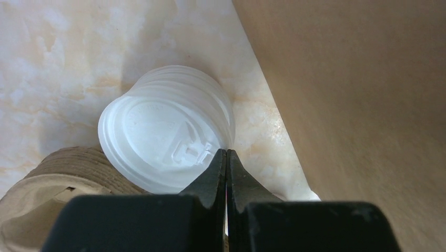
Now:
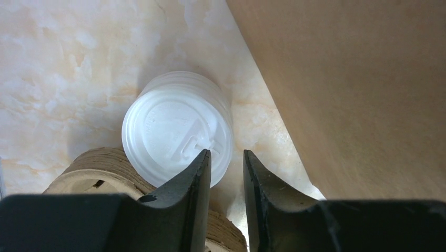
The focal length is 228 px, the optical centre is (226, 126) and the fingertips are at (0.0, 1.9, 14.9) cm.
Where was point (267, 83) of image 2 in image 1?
[268, 78]
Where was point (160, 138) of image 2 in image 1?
[146, 140]
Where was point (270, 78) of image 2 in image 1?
[271, 74]
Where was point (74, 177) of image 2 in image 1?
[37, 183]
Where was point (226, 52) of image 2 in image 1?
[222, 41]
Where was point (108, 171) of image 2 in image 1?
[79, 176]
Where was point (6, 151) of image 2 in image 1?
out of view
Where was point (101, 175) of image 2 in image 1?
[71, 181]
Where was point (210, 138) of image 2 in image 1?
[203, 141]
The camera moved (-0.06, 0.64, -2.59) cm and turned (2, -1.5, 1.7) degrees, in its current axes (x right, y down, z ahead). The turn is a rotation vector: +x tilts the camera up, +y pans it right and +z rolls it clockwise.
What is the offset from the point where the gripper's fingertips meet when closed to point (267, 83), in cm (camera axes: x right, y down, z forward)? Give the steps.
In image 1: (268, 78)
Lens distortion: small
With the camera's turn undone = (268, 78) rotated by (-2, 1.5, -1.7) degrees = (273, 85)
Parallax in x = 273 - 267 = 6 px, too small to triangulate
Depth by eye ≈ 21.7 cm
Right of the camera = (x - centre x) · depth / focal length = (267 - 226) · 21.7 / 228 = 3.9 cm
Down from the camera = (y - centre y) · depth / focal length = (83 - 126) · 21.7 / 228 = -4.1 cm
Offset = (right, down, depth) - fingertips = (3.9, -4.1, 21.7) - (0.0, 1.9, 14.9) = (3.9, -6.0, 6.8) cm
Would closing now pinch that exact spot? no
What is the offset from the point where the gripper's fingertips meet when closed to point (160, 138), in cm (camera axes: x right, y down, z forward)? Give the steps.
In image 1: (146, 140)
Lens distortion: small
With the camera's turn undone = (146, 140) rotated by (-2, 1.5, -1.7) degrees = (153, 150)
Parallax in y = 150 - 138 = 12 px
Pixels from centre = 150 - 126 = 24 px
Depth = (focal length · move down - pixels from centre · move ahead) / parallax = (228 · 0.64 - 24 · (-2.59)) / 12 = (145.92 - (-62.16)) / 12 = 208.08 / 12 = 17.3 cm
Right of the camera = (x - centre x) · depth / focal length = (160 - 226) · 17.3 / 228 = -5.0 cm
Down from the camera = (y - centre y) · depth / focal length = (138 - 126) · 17.3 / 228 = 0.9 cm
Offset = (right, down, depth) - fingertips = (-5.0, 0.9, 17.3) - (0.0, 1.9, 14.9) = (-5.0, -1.0, 2.4) cm
Would closing now pinch that exact spot? no
